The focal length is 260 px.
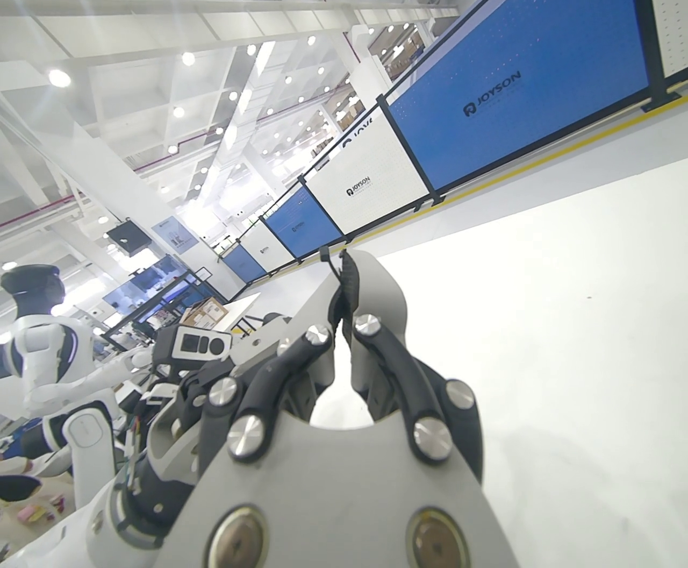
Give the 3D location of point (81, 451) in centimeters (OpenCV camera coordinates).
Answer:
(-123.0, 83.4, 107.9)

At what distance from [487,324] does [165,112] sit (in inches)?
313.89

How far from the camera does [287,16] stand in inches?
239.25

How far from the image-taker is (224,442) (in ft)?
0.199

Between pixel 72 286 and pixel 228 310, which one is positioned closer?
pixel 228 310

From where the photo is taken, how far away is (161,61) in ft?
16.082

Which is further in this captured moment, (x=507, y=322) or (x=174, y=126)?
(x=174, y=126)

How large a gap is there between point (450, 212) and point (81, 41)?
21.038 feet

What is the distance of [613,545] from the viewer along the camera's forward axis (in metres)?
0.131

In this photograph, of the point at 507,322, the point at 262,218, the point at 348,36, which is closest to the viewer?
the point at 507,322

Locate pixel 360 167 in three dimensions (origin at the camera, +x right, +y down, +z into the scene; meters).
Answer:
(0.138, -1.093, 2.576)

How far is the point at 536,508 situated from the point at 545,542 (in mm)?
17

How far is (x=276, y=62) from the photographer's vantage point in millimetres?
6528

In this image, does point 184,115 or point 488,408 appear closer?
point 488,408

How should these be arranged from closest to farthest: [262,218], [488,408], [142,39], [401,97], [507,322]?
[488,408] → [507,322] → [401,97] → [262,218] → [142,39]

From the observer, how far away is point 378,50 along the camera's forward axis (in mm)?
7329

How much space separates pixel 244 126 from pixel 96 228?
14.462ft

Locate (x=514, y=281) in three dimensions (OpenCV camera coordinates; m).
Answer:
(0.217, 0.015, 0.317)

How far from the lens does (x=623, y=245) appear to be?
262mm

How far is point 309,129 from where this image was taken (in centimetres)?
712.9

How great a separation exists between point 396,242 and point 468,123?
1.102m

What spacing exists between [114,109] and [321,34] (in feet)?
18.232

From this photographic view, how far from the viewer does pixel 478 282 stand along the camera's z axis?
1.172ft
